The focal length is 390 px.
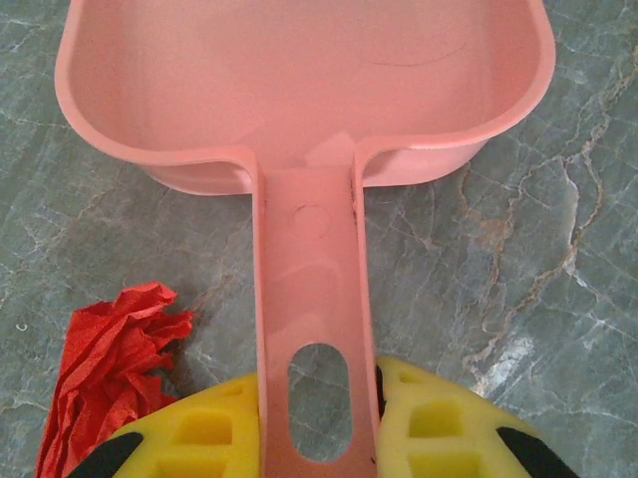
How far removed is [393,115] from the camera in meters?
0.132

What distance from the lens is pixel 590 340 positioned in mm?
130

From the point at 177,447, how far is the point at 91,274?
3.89 inches

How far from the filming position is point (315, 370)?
0.433 feet

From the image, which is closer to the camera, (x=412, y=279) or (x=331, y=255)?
(x=331, y=255)

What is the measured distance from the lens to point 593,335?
0.130 m

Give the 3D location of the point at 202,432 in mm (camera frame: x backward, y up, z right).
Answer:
(-71, -35, -20)

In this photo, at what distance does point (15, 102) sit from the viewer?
0.148 meters

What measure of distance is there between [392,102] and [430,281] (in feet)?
0.205

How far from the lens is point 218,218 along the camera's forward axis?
0.139m

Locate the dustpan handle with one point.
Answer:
(314, 289)

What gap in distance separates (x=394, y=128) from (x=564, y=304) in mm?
83

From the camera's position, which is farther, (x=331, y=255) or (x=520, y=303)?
(x=520, y=303)

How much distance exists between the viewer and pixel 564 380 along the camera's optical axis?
0.129 meters

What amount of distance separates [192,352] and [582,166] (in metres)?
0.151

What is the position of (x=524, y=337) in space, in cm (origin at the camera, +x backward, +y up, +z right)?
(-13.1, -3.3, 7.1)

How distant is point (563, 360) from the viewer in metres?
0.129

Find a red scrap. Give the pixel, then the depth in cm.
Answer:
(105, 369), 11.0 cm
